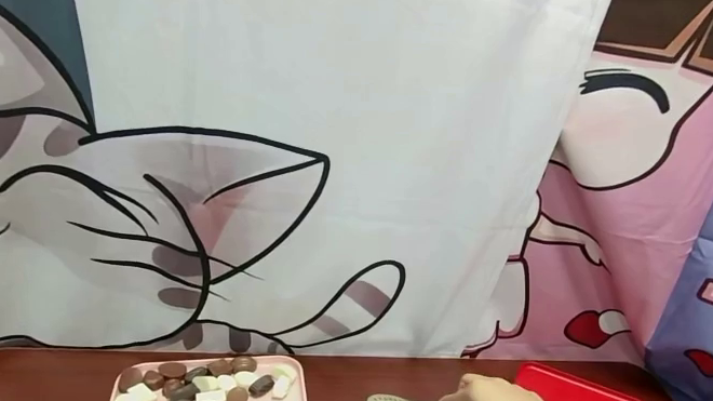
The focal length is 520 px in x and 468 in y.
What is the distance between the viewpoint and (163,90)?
21.41 inches

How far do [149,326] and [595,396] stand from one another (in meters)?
0.645

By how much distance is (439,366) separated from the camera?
30.17 inches

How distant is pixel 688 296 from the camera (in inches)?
25.05

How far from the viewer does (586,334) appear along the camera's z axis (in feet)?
2.517

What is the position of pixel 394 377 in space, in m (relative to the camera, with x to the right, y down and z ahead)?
(0.058, 0.301, 0.759)

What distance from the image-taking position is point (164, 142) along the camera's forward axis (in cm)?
57.4

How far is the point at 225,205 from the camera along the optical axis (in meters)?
0.609

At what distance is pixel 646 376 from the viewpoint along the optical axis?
0.760 m

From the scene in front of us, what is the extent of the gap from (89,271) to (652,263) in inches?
27.93

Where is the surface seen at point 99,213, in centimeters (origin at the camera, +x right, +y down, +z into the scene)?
(-29.9, 1.9, 61.9)

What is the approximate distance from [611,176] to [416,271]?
0.858ft

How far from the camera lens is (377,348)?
0.752 m

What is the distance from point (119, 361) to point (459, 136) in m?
0.559

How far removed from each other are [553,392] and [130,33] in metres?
0.710

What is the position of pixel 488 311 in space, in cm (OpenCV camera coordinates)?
(19.2, 17.8, 72.5)

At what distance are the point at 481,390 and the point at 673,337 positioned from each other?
16.23 inches

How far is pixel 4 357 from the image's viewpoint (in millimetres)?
699
